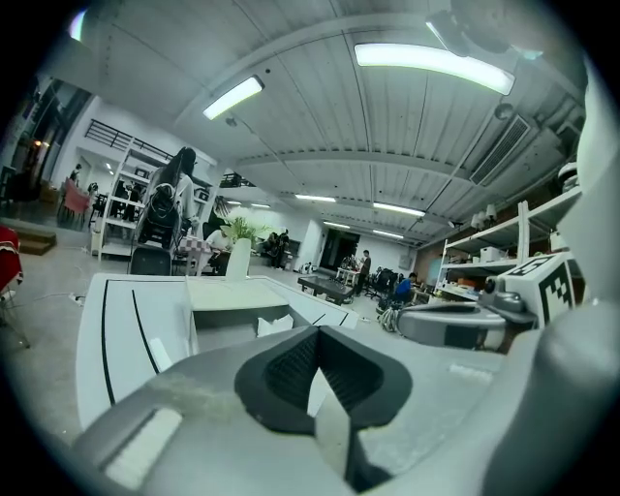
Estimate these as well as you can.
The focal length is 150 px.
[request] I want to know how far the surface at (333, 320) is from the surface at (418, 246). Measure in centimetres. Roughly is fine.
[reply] 510 centimetres.
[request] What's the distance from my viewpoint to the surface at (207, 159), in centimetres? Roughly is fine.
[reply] 290 centimetres.
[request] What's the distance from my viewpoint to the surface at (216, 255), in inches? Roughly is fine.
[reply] 83 inches.
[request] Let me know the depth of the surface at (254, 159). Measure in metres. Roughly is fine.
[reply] 3.10 metres.
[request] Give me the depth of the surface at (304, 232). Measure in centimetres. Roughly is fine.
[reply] 455 centimetres.
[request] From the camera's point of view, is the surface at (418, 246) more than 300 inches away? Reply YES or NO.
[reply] NO.
